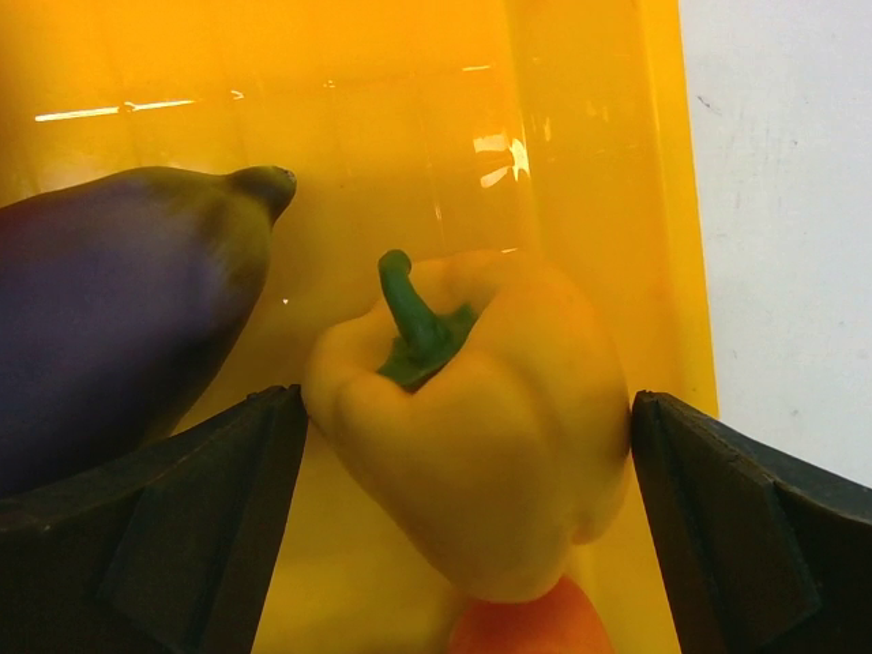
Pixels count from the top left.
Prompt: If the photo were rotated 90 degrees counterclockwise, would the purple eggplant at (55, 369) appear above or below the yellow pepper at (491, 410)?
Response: below

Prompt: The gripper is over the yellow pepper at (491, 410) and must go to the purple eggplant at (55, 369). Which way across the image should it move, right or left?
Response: left

